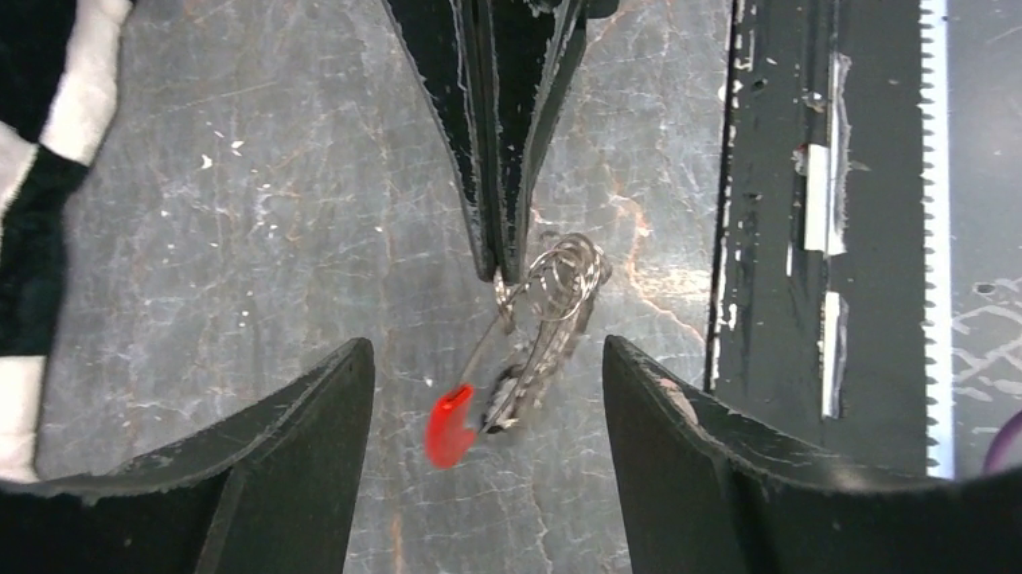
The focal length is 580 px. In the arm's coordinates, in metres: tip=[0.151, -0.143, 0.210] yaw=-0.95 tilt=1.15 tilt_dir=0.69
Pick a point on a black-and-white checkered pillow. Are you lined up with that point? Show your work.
Black-and-white checkered pillow: at (19, 15)
Going straight down, the gripper lands at: (542, 399)
Gap right in the image ≈ -0.313 m
Gap up in the image ≈ 0.235 m
Image right, in the arm's axes = (cos(yaw), sin(yaw)) = (cos(-0.95), sin(-0.95)) = (0.582, -0.813)
Image up, in the arm's axes = (-sin(yaw), cos(yaw)) = (0.813, 0.582)
Move = gap right × image right + gap up × image up = -0.313 × (0.582, -0.813) + 0.235 × (0.813, 0.582) = (0.009, 0.391) m
Target = tip + move = (0.151, -0.143) + (0.009, 0.391) = (0.160, 0.248) m
Distance to move = √(0.009² + 0.391²) = 0.391 m
Lined up (within 0.02 m)? 0.391 ≥ 0.02, so no
